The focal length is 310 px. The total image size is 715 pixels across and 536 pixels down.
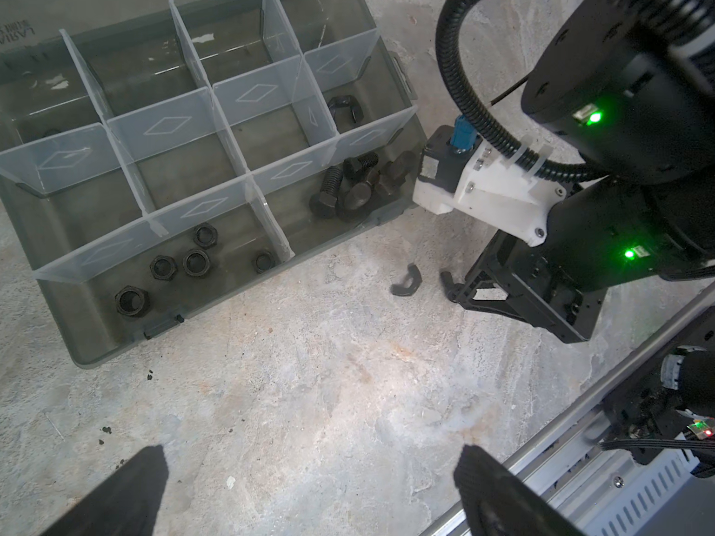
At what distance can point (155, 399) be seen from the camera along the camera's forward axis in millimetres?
220

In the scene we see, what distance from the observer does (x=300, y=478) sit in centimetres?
25.0

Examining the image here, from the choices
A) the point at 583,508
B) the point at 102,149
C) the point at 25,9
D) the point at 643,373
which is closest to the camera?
the point at 102,149

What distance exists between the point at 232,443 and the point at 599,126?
0.953 ft

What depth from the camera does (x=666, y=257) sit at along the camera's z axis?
189mm

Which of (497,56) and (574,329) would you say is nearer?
(574,329)

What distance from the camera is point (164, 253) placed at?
0.233m

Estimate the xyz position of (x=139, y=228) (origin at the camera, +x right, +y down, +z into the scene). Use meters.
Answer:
(-0.146, -0.024, 0.190)

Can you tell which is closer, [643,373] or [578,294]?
[578,294]

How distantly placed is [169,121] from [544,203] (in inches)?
10.31

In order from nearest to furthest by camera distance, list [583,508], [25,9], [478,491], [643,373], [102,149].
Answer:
[478,491] < [102,149] < [25,9] < [583,508] < [643,373]

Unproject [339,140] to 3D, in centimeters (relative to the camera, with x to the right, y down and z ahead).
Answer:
(-1.6, -8.9, 23.6)

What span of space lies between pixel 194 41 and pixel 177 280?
182 mm

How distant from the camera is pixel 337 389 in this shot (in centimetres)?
26.9

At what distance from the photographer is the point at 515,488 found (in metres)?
0.076

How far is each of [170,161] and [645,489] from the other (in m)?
0.551

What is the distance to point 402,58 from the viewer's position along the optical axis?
33.1 cm

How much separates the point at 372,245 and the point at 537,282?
0.428ft

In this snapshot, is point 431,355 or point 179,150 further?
point 431,355

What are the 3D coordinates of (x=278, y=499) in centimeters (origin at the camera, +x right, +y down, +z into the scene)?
(-6.5, 17.7, 24.2)

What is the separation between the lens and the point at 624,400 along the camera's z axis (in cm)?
35.7

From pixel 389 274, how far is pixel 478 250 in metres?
0.098

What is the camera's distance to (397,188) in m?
0.274
